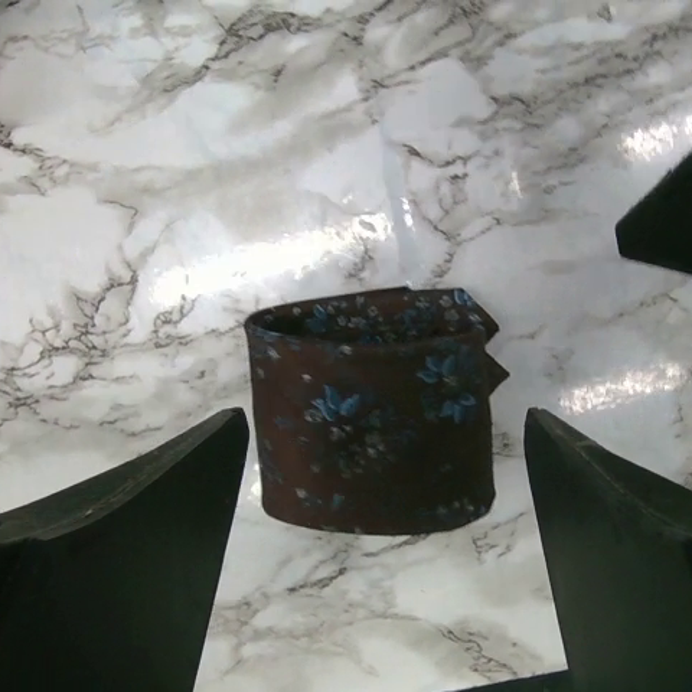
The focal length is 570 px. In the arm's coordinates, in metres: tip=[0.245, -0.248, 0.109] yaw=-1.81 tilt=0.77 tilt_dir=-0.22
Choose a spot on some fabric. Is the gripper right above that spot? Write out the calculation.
Fabric: at (375, 382)
Going straight down, the gripper lands at: (387, 402)
Offset right in the image: about -0.004 m
Offset up in the image: about 0.006 m
Image right, in the arm's axes = (cos(yaw), sin(yaw)) = (cos(-1.81), sin(-1.81)) = (-0.237, -0.972)
Image up, in the arm's axes = (-sin(yaw), cos(yaw)) = (0.972, -0.237)
Move = offset right * image right + offset up * image up = -0.004 * (-0.237, -0.972) + 0.006 * (0.972, -0.237) = (0.007, 0.002) m
Target = tip + move = (0.245, -0.248) + (0.007, 0.002) = (0.252, -0.246) m
Distance to move = sqrt(0.007^2 + 0.002^2) = 0.007 m
Lined up (within 0.02 m)? 0.007 < 0.02, so yes
